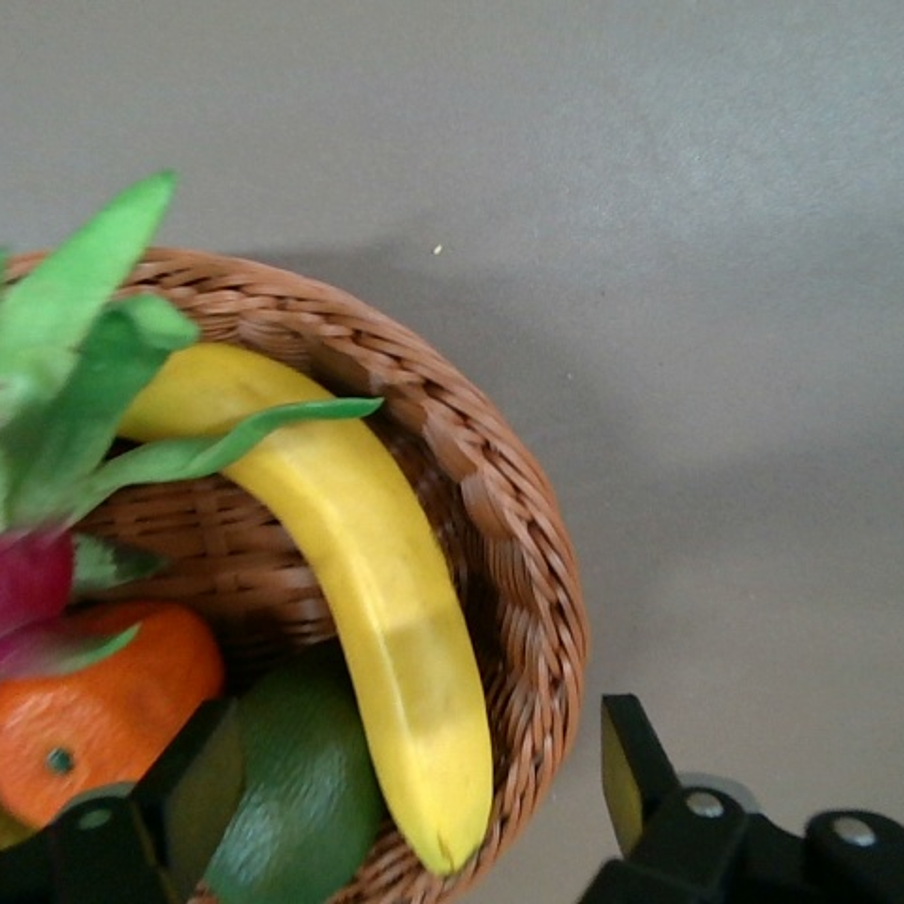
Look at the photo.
If you spun the picture half a turn, which of the banana near (375, 586) or the green fruit near (302, 801) would sit higher in the frame?
[A] the green fruit
[B] the banana
A
In image coordinates where y increases downward, which object has the smaller y value: the banana near (375, 586) or the green fruit near (302, 801)?
[A] the green fruit
[B] the banana
B
Suppose the right side of the image were blacked out. Would the green fruit near (302, 801) be hidden?
[A] yes
[B] no
B
